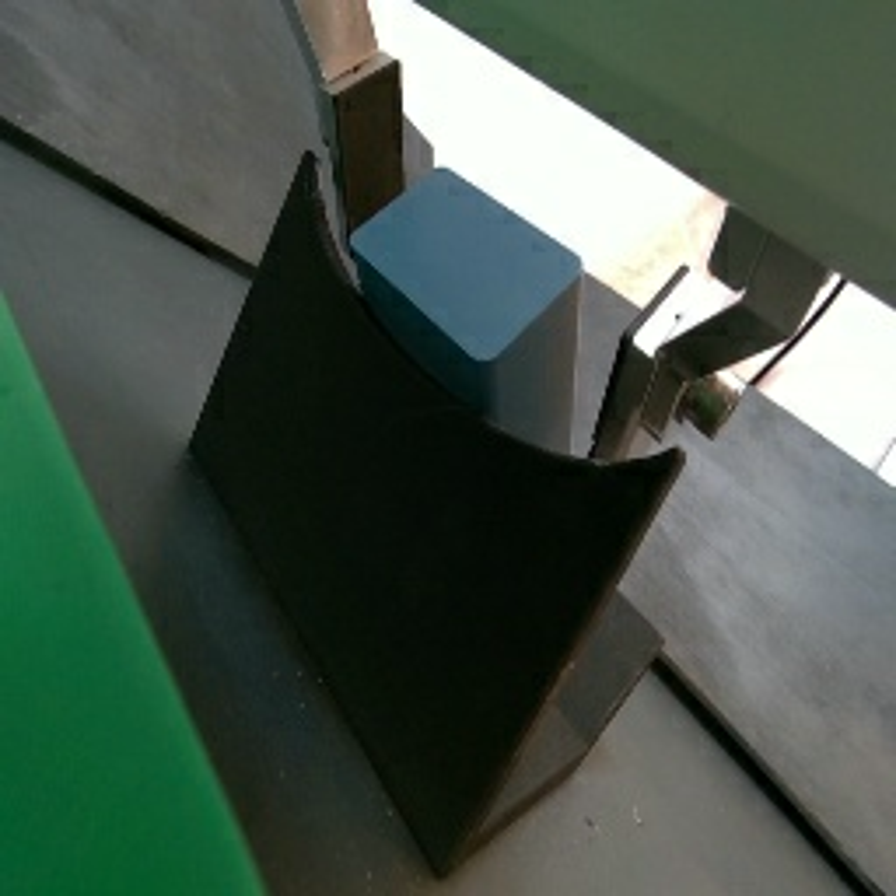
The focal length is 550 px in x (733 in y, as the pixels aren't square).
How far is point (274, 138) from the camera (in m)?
0.412
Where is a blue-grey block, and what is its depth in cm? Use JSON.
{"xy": [484, 299], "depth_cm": 11.6}
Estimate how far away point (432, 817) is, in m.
0.107
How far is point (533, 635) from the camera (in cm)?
10.1
